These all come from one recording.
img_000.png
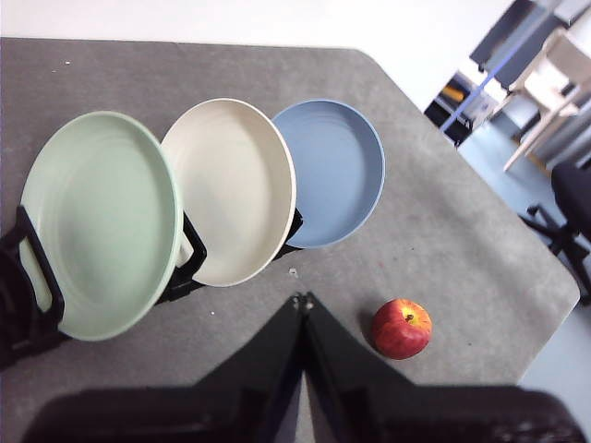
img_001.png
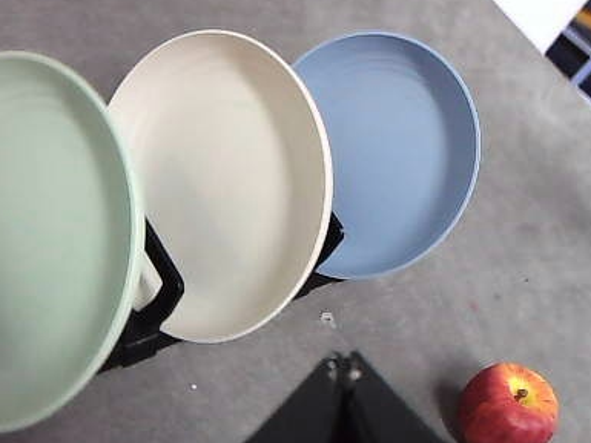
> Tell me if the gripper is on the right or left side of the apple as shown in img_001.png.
left
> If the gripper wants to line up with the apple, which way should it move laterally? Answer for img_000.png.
right
